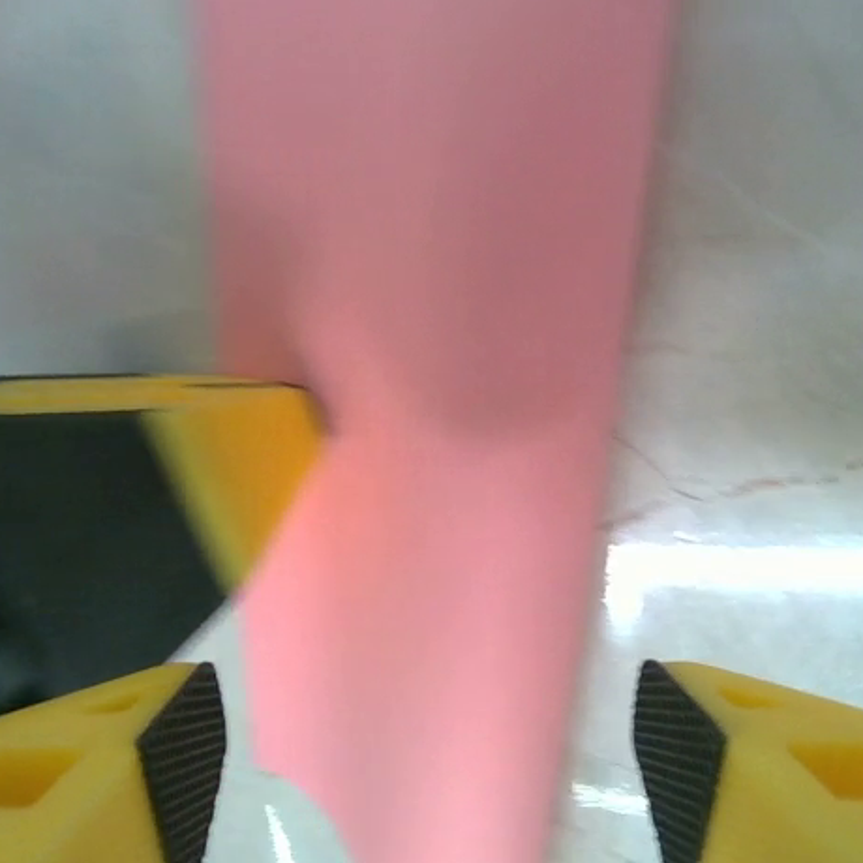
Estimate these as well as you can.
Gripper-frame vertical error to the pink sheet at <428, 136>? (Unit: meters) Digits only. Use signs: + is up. 0.060
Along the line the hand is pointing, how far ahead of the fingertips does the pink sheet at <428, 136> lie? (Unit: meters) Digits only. 0.068
